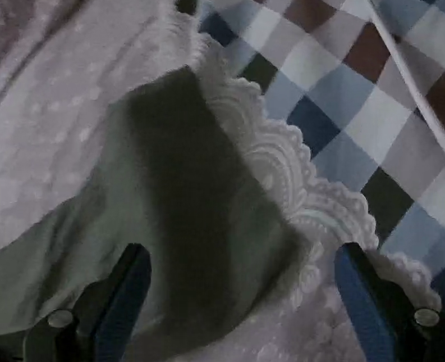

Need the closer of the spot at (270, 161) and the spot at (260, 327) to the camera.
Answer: The spot at (260, 327)
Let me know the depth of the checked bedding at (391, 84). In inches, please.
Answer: 5.3 inches
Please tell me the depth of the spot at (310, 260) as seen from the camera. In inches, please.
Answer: 5.4 inches
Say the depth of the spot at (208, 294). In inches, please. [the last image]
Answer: 6.0 inches
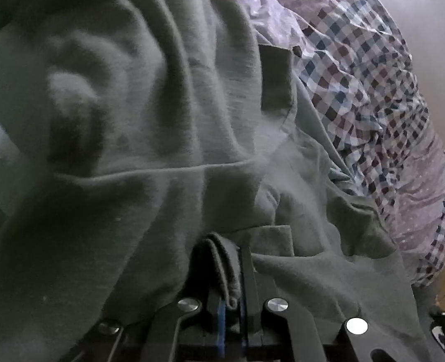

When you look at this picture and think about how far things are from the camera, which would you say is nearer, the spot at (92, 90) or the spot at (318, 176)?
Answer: The spot at (92, 90)
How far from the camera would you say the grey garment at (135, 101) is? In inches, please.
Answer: 2.5 inches
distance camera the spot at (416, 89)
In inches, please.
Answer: 25.9 inches
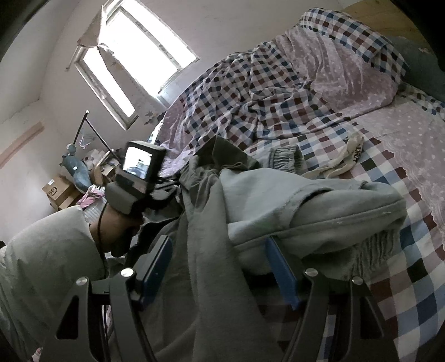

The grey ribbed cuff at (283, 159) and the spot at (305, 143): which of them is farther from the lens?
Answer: The spot at (305, 143)
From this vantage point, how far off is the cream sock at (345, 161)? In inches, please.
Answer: 9.4 inches
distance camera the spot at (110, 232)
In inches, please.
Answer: 9.7 inches
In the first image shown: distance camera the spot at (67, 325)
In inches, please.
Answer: 2.9 inches
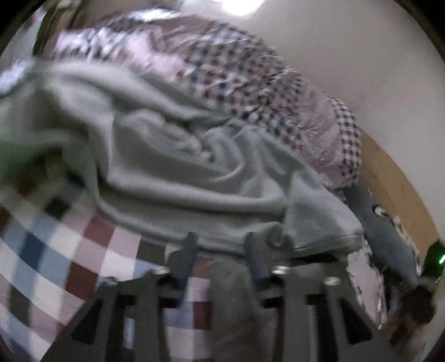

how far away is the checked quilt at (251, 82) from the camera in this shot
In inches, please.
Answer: 24.0 inches
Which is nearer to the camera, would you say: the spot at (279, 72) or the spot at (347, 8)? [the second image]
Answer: The spot at (279, 72)
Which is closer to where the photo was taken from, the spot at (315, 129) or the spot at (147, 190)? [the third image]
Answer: The spot at (147, 190)
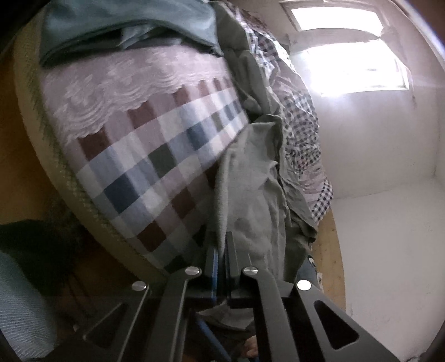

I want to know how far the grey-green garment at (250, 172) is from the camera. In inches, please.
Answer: 10.8 inches
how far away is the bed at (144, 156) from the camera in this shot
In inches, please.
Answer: 5.4 inches
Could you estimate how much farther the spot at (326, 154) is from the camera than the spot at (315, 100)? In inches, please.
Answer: 10.3 inches
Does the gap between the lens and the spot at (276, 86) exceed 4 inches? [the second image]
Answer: Yes
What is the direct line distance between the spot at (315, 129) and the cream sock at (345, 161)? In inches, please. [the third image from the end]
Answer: 7.3 inches
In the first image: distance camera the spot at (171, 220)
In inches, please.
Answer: 6.4 inches
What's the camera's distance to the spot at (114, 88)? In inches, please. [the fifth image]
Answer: 4.1 inches
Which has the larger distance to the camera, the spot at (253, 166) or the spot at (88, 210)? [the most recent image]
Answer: The spot at (253, 166)
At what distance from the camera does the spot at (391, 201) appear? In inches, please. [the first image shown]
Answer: 4.8 inches
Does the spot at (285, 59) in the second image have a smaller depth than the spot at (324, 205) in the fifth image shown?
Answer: Yes
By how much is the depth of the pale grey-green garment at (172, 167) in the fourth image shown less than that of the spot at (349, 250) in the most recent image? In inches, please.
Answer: 38.2 inches
